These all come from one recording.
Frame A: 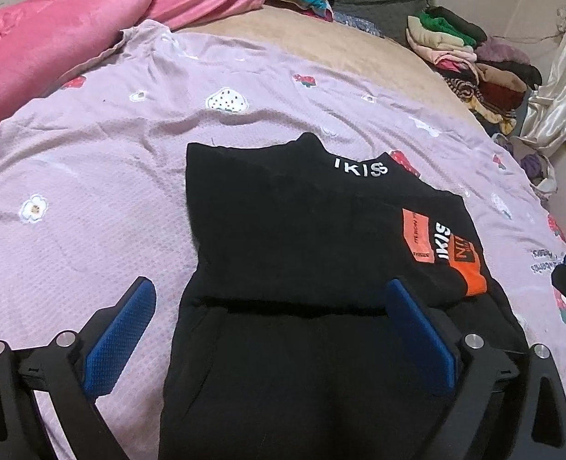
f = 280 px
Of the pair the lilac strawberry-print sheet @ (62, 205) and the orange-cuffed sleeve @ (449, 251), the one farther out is the orange-cuffed sleeve.
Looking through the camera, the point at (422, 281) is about 26.4 centimeters away.
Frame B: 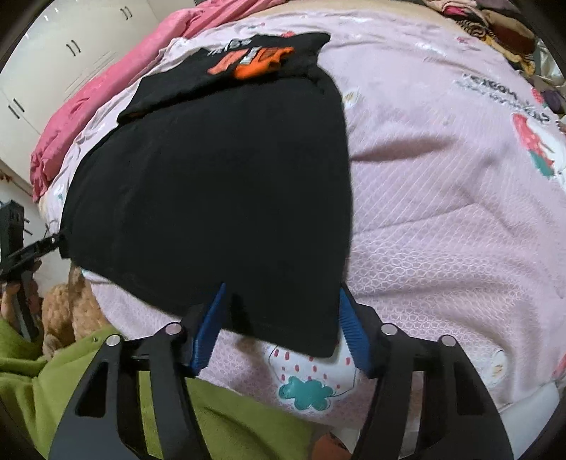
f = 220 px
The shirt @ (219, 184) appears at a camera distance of 15.1 centimeters.
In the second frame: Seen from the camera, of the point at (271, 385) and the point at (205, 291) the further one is the point at (205, 291).
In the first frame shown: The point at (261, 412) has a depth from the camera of 16.4 centimeters.
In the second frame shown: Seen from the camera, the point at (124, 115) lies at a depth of 27.6 centimeters.
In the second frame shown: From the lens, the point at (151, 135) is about 21.9 centimeters away.
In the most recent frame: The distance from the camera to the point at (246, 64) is 23.1 centimeters.
